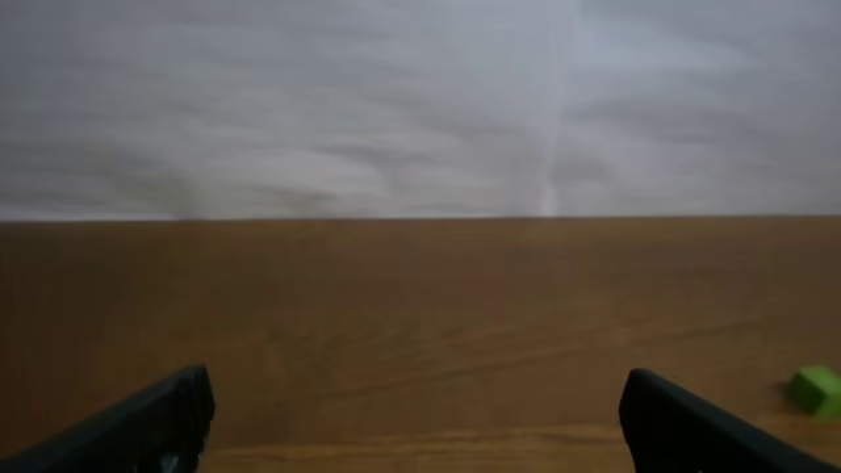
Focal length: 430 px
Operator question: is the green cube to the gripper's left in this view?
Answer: No.
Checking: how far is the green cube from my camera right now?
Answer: 33 cm.
